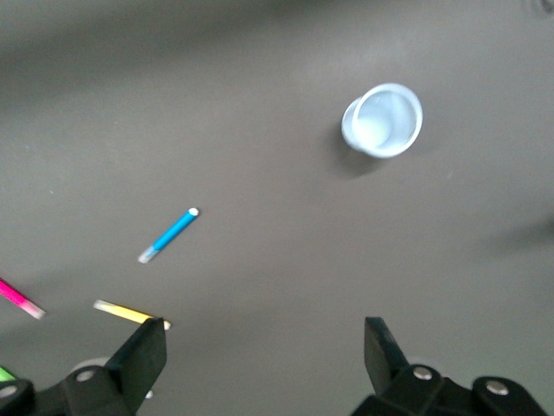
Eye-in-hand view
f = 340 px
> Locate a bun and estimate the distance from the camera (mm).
I'd need a view that shows the bun, and this one doesn't.
> dist the blue marker at (170,236) to the point at (171,141)? Use mm.
approx. 157 millimetres
